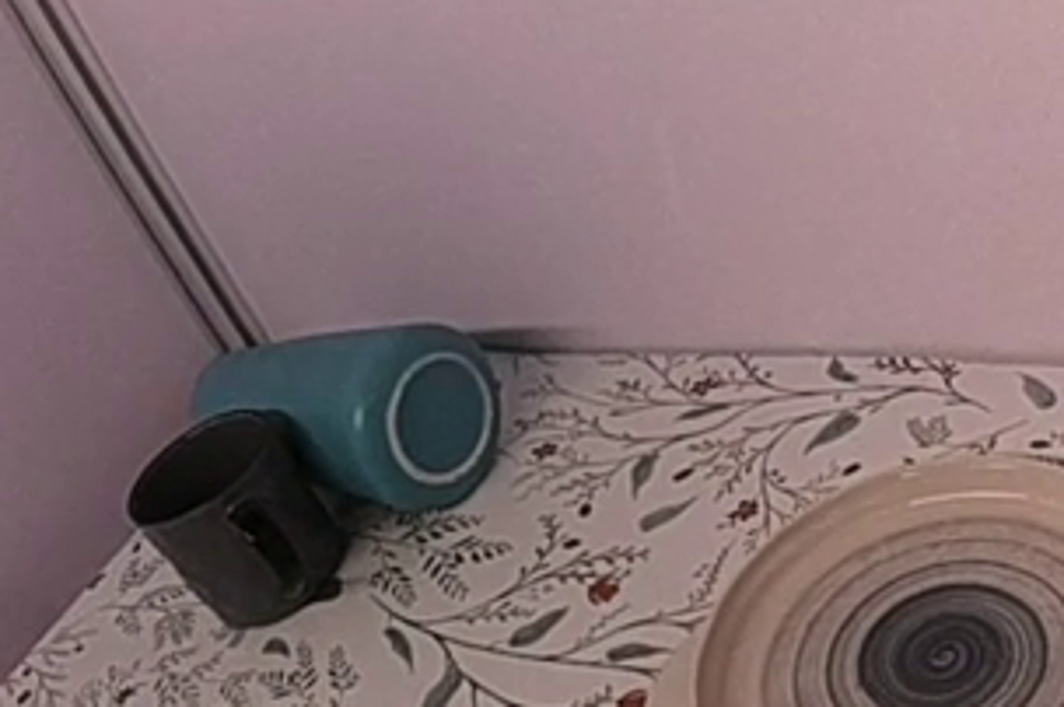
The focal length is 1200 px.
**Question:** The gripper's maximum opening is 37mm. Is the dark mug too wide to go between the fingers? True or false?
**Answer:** true

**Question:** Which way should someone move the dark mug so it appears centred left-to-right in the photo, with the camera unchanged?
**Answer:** right

